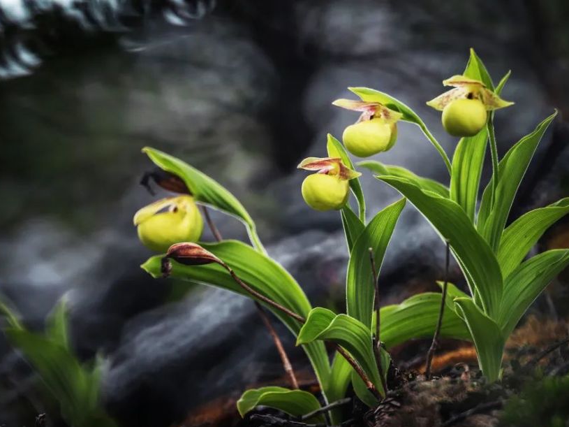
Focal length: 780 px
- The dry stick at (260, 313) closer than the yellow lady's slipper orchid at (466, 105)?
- No
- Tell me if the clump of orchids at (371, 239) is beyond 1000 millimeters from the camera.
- No
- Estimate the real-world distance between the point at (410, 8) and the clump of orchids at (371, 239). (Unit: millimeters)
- Approximately 252 millimeters.
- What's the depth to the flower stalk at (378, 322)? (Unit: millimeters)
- Close to 509 millimeters.
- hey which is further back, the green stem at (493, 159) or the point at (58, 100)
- The point at (58, 100) is more distant.
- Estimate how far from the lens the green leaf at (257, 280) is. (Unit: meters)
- It's 0.556 meters away.
